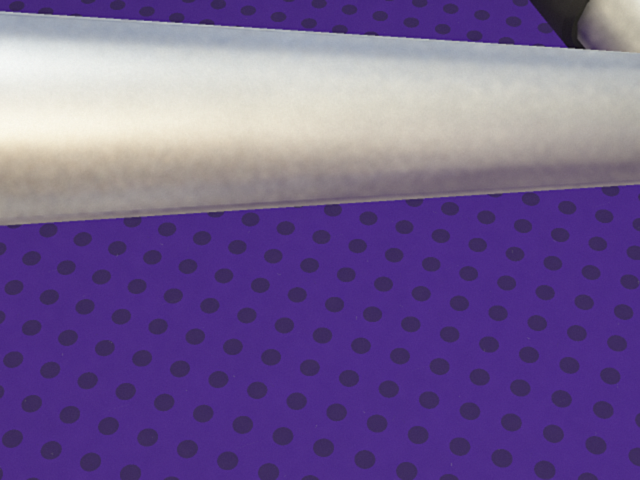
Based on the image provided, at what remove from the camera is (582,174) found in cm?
40.5

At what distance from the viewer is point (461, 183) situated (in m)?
0.366

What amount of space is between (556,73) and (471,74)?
0.042 metres

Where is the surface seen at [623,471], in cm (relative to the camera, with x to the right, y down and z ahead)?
(35.9, 27.4, 144.6)

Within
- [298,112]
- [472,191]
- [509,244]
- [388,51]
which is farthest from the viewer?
[509,244]

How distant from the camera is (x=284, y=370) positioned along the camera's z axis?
1.538m

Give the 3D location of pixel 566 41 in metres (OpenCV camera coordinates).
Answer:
(0.107, -0.086, 0.532)

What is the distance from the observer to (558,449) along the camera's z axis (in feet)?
4.806

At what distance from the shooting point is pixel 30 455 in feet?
4.802

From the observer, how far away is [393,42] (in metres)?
0.347

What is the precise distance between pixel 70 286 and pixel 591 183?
127.9cm

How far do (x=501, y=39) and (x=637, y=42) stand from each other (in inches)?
57.48

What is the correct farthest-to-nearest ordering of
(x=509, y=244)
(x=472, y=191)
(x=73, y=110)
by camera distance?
(x=509, y=244)
(x=472, y=191)
(x=73, y=110)

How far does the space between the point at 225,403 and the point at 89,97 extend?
1.266 m

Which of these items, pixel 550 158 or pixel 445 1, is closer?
pixel 550 158

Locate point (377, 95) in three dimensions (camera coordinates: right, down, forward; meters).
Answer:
(0.015, -0.039, 0.326)

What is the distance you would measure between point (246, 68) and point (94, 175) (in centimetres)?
5.0

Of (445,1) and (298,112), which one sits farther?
(445,1)

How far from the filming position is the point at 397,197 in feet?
1.181

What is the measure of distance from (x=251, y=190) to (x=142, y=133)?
42mm

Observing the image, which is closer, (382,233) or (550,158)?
(550,158)

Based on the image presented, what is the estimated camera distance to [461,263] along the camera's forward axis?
5.395ft

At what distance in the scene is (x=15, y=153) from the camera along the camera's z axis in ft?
0.839
